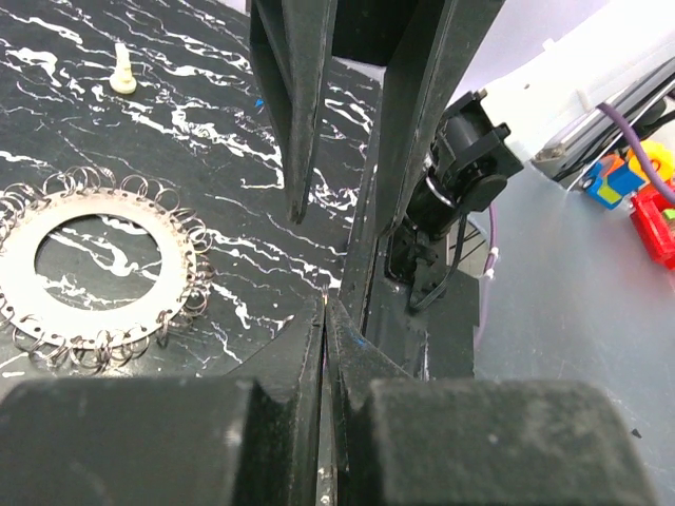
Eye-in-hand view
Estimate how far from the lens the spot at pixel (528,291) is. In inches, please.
approx. 19.7 inches
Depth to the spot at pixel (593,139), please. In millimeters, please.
approx. 636 millimeters
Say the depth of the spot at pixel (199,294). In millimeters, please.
approx. 333 millimeters
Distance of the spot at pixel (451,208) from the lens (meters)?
approx. 0.424 meters
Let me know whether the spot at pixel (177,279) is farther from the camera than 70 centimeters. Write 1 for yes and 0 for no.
0
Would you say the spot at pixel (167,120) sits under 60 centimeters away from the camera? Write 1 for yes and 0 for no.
1
